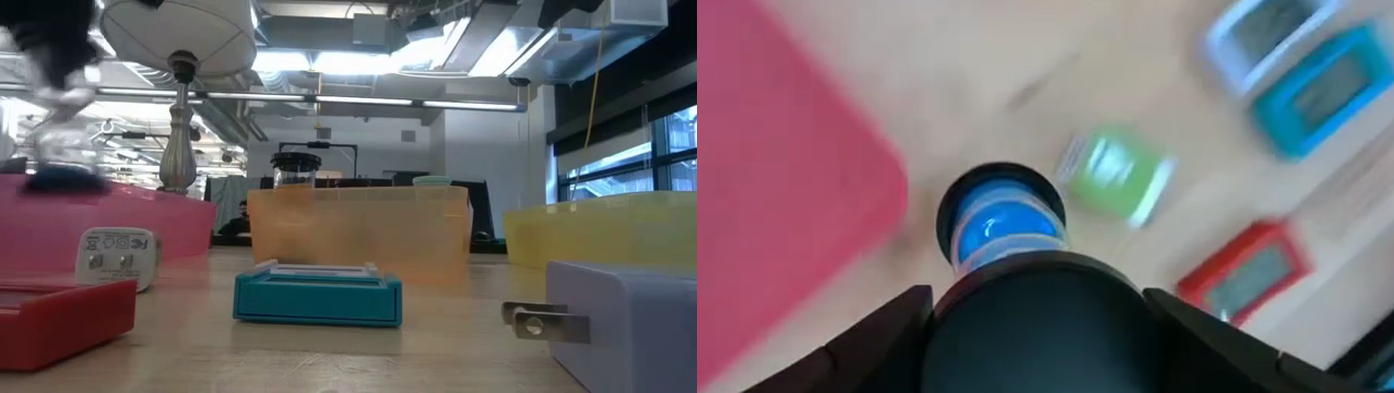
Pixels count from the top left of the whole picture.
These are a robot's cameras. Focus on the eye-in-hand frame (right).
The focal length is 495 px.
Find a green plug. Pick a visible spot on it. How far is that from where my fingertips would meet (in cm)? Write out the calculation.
Where the fingertips would meet: at (1033, 309), depth ~ 11.0 cm
Green plug: at (1114, 174), depth ~ 20.7 cm
Ahead = object depth - fingertip depth = 20.7 - 11.0 = 9.7 cm
Right of the fingertips ~ 4.3 cm
Down from the fingertips ~ -3.9 cm
Straight-line distance = sqrt(ahead**2 + right**2 + down**2) = sqrt(9.7**2 + 4.3**2 + (-3.9)**2) = 11.3 cm
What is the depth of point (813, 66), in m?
0.213
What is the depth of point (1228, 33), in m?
0.226
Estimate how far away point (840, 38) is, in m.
0.213
